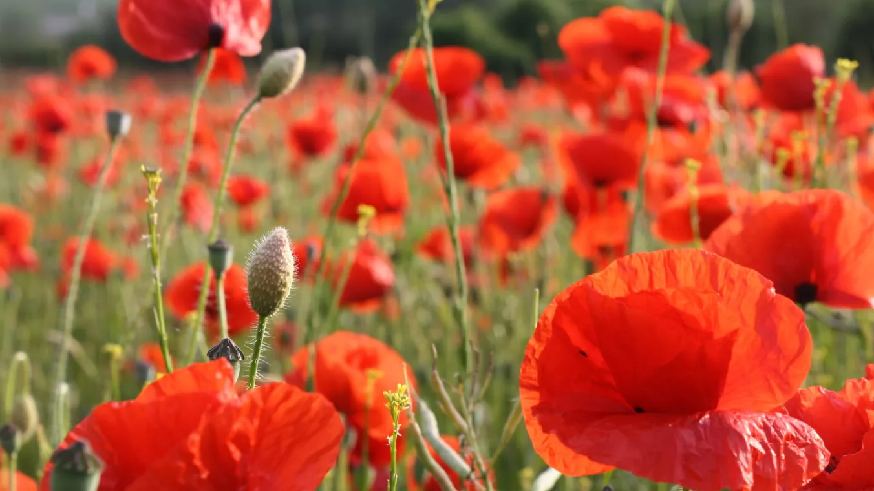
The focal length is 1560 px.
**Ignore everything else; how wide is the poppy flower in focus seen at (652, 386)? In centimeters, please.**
7 centimeters

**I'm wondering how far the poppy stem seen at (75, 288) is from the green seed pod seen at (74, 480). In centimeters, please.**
33 centimeters

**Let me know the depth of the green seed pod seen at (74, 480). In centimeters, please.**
31 centimeters

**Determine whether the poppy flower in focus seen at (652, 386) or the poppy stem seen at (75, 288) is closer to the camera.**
the poppy flower in focus

